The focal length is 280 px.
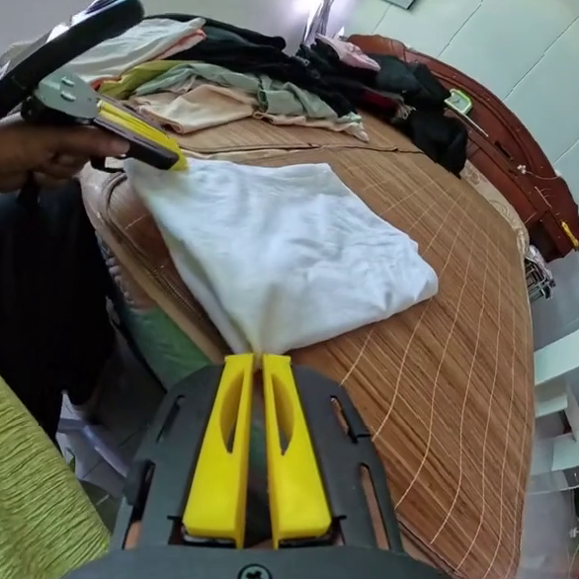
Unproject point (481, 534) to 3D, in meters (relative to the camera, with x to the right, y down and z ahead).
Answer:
(0.309, 0.329, 0.245)

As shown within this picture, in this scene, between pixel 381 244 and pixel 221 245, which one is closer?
pixel 221 245

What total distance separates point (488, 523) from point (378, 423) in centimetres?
28.7

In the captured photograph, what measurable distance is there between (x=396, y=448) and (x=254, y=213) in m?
0.343

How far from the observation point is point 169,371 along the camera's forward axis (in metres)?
0.341

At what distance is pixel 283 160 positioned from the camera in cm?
64.6

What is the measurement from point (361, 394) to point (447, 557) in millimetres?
265

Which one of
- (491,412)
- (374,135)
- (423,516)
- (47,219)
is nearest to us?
(423,516)

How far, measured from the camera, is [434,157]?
64.60 inches

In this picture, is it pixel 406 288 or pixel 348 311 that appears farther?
pixel 406 288

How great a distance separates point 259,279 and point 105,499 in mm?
303

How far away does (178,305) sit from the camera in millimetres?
292

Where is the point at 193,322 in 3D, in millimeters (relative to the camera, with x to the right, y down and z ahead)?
(-104, 32, 287)

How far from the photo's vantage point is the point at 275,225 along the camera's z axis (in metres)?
0.380

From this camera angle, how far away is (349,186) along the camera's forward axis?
27.50 inches

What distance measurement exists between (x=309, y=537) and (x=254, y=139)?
770mm

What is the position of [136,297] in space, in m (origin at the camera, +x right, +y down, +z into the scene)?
(-0.195, 0.002, 0.327)

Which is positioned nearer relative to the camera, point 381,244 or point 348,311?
point 348,311

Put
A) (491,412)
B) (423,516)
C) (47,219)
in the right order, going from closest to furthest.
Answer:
(423,516)
(47,219)
(491,412)

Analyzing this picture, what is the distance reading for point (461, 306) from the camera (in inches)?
24.00

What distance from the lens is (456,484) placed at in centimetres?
28.3

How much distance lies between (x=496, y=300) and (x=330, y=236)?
0.675 metres

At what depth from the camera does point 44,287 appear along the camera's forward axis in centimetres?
25.3
